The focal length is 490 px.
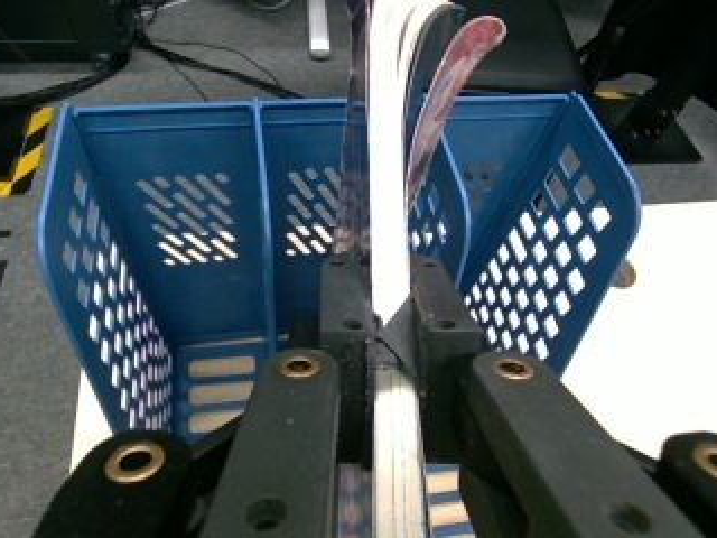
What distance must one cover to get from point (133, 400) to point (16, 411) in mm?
926

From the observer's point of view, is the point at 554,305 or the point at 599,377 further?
the point at 599,377

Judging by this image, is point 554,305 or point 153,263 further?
point 153,263

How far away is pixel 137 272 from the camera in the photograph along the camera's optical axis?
31.2 centimetres

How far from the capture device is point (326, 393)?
6.8 centimetres

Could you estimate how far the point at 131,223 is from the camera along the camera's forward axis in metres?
0.282

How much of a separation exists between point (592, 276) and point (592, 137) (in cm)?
7.0

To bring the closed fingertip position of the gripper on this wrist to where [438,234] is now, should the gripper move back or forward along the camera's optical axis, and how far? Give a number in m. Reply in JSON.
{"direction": "forward", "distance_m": 0.125}

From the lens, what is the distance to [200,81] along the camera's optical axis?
1.612 m

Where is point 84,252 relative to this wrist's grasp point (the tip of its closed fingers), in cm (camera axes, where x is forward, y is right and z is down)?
(10.3, -13.1, -1.5)

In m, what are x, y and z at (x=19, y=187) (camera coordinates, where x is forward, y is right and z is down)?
(1.260, -0.913, -0.220)

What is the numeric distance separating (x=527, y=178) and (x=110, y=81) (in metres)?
1.639

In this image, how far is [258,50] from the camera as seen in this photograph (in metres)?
1.746

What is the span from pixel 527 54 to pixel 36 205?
128.9cm

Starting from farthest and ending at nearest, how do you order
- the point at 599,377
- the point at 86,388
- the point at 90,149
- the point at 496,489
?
the point at 599,377
the point at 86,388
the point at 90,149
the point at 496,489

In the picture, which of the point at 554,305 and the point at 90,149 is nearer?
the point at 90,149

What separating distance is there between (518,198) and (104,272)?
0.248 m

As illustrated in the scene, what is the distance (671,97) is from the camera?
59.70 inches

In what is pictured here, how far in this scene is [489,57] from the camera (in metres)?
1.130

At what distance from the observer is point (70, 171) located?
20.5cm

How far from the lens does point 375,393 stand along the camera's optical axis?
0.082 meters

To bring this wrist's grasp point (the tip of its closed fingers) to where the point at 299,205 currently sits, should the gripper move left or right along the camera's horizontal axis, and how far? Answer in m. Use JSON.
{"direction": "left", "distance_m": 0.042}

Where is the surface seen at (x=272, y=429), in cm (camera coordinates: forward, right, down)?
(6.0, -1.1, 2.0)

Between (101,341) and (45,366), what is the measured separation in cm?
98.3

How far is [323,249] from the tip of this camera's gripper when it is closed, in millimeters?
236

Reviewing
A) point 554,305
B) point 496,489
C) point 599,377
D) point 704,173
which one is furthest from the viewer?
point 704,173

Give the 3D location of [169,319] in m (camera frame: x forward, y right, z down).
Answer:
(0.391, -0.155, 0.041)
